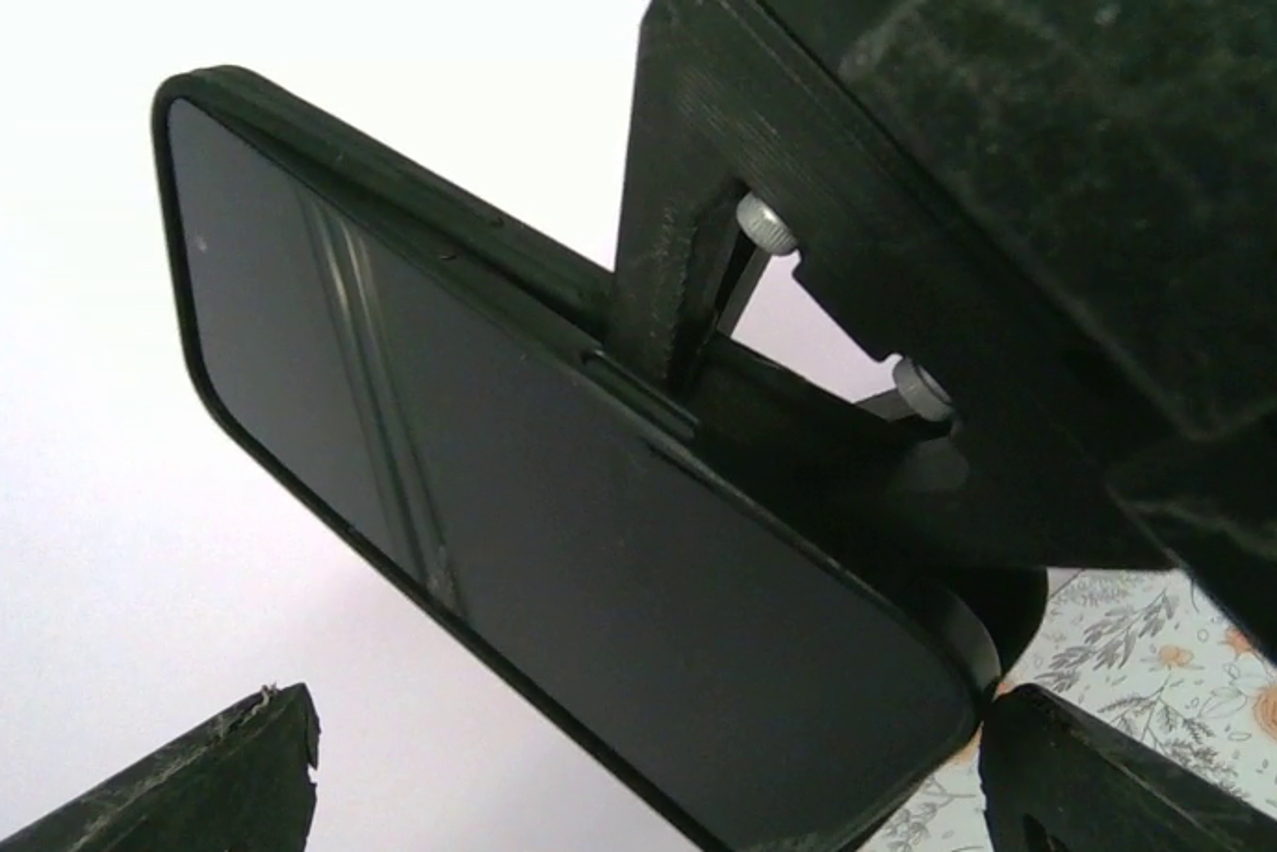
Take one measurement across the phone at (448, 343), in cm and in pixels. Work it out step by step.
Real span ≈ 14.8 cm
Opposite edges: (158, 94), (937, 764)
Span in pixels = √((937 - 158)² + (764 - 94)²) = 1027 px
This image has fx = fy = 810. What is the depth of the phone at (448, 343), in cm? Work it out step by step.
Distance from the camera = focal length × real span / span in pixels = 810 × 14.8 / 1027 = 11.7 cm
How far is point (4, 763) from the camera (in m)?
0.401
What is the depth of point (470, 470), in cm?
12.3
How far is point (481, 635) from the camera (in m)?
0.146
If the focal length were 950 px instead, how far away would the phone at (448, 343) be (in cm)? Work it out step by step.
Distance from the camera = focal length × real span / span in pixels = 950 × 14.8 / 1027 = 13.7 cm
